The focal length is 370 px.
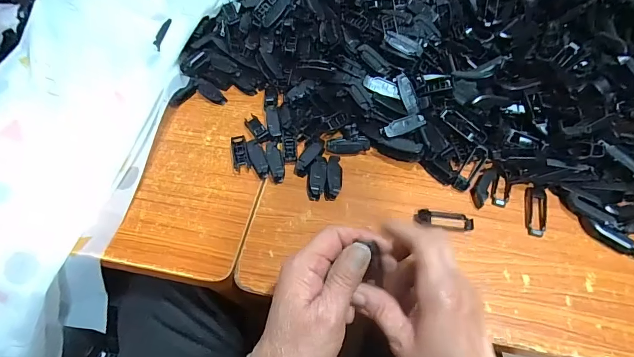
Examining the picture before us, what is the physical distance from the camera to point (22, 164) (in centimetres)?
41.7

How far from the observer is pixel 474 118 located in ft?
1.429

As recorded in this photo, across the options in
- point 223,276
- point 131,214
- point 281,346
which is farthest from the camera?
point 131,214

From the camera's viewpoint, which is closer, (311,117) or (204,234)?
(204,234)

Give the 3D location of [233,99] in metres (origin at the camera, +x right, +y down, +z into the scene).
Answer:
(-0.112, -0.105, 0.499)

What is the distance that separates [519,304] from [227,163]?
0.337 metres

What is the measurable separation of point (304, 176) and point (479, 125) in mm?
211

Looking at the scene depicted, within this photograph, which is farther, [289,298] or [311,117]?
[311,117]

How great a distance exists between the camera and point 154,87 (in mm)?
510

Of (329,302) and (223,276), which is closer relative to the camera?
(329,302)

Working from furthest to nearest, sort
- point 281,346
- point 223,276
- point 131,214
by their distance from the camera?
point 131,214, point 223,276, point 281,346

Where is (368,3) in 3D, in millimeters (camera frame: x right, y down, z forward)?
(70, -236, 502)

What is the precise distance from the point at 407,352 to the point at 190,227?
0.828ft

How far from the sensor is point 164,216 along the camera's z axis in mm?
408

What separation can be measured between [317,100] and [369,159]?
9.4cm

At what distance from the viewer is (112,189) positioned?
1.395 feet

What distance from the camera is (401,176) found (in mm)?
423

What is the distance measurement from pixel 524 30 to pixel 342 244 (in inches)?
15.44

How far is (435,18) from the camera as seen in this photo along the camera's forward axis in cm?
50.1

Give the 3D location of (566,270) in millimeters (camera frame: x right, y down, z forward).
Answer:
(240, 88, 360)

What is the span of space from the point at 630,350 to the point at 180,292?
0.480 metres

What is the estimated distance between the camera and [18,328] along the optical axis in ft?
1.301

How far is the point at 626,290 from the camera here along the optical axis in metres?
0.347
